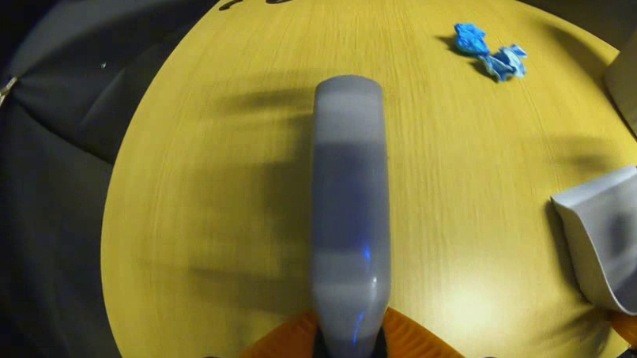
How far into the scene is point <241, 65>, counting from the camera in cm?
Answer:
22.8 cm
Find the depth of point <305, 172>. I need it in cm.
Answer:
17.4 cm
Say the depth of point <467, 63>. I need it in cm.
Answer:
19.6 cm
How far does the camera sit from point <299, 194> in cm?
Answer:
16.8 cm
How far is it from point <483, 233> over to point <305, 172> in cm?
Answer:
13.2 cm
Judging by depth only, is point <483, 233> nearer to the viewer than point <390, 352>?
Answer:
No
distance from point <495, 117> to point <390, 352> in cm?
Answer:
20.9 cm
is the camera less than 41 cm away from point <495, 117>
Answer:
Yes
